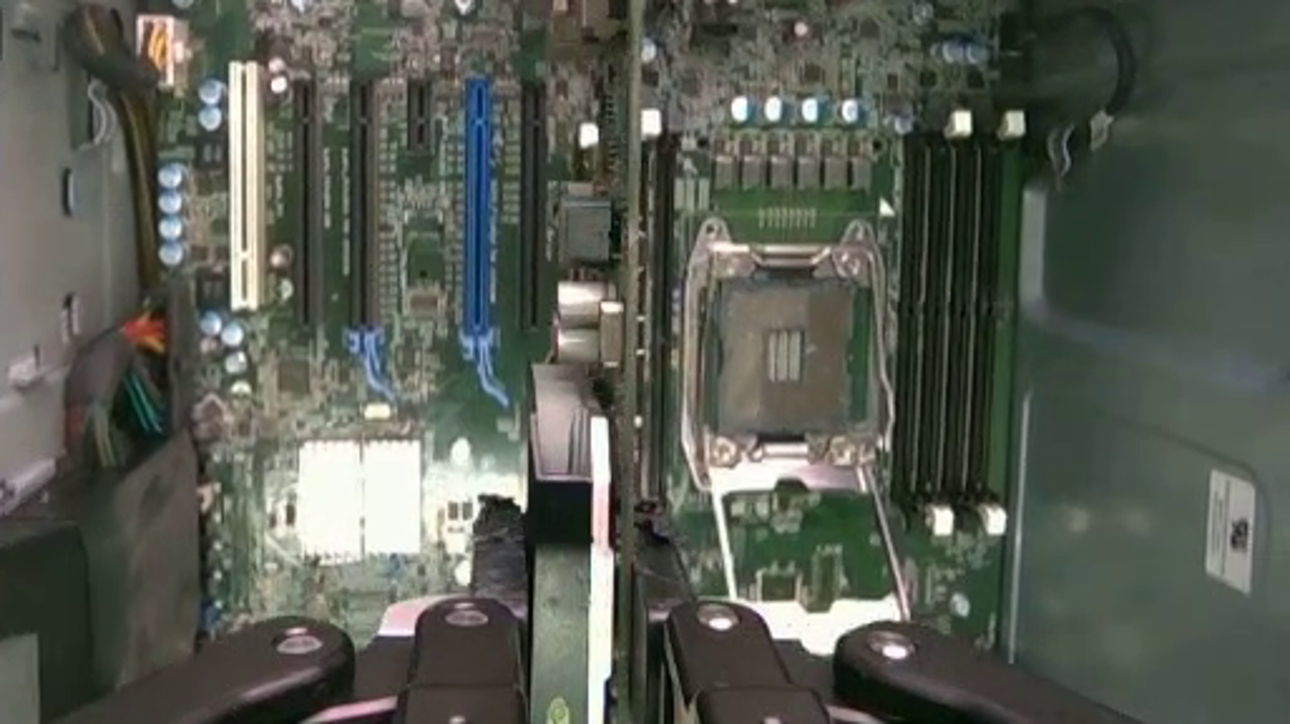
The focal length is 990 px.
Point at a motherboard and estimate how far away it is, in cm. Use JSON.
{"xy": [396, 202], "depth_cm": 36.1}
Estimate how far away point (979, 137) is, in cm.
36.7
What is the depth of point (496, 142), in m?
0.36
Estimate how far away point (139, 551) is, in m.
0.28
